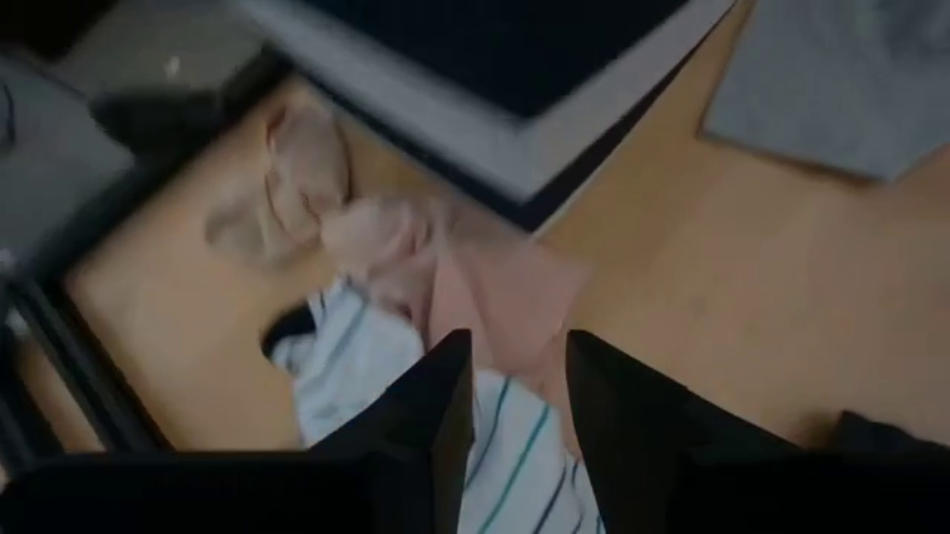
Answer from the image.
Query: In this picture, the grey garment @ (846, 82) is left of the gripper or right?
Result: Right.
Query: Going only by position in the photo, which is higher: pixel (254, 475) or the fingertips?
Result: The fingertips.
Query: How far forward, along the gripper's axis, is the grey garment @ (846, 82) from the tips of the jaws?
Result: About 24.3 centimetres.
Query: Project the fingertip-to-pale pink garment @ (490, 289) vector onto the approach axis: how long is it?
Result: About 17.5 centimetres.
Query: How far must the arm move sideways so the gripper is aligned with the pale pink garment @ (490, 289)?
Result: Left 0.4 centimetres.
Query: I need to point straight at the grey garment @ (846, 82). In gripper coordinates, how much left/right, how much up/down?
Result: Right 23.3 centimetres; up 6.6 centimetres.
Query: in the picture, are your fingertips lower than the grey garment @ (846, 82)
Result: Yes.
